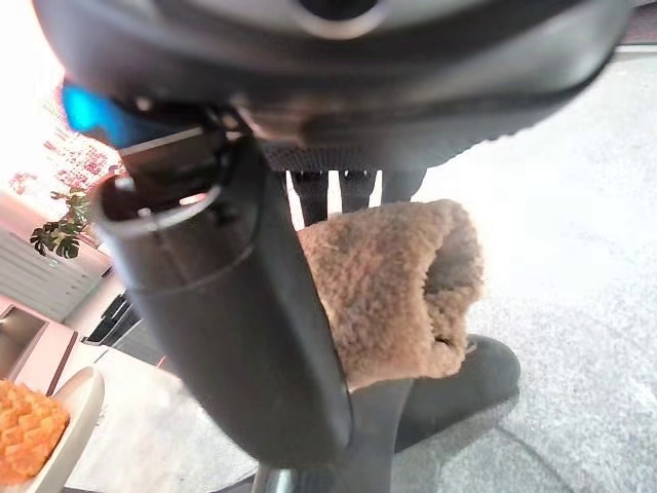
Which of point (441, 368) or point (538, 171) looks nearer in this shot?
point (441, 368)

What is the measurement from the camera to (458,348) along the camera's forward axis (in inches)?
3.64

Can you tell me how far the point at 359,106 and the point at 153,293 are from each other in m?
0.051

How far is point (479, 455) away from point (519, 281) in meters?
0.265

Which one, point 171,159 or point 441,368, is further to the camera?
point 441,368

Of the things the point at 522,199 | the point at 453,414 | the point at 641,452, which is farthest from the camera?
the point at 522,199

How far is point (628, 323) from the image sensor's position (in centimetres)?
36.8

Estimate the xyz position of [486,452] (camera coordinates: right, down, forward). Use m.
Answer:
(0.193, 0.240, 0.374)

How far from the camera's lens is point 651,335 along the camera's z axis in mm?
347

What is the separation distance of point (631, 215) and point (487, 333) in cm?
27.3

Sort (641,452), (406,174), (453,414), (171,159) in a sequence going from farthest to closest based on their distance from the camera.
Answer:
(453,414), (641,452), (406,174), (171,159)

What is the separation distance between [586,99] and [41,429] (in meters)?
1.064

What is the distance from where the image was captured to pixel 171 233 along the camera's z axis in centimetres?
5.3

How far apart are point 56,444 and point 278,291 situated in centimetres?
42.3

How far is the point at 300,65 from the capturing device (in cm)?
4.4

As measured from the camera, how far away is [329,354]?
0.087m

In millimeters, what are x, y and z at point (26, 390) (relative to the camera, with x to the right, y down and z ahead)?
(-335, 149, 334)

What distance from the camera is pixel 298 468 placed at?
0.098 meters

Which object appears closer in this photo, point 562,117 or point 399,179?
point 399,179

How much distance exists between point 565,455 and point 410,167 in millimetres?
421

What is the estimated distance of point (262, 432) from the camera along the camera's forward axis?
8.5 centimetres

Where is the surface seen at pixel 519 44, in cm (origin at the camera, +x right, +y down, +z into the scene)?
(2.7, -3.0, 4.3)

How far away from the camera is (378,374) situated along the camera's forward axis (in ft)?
0.310
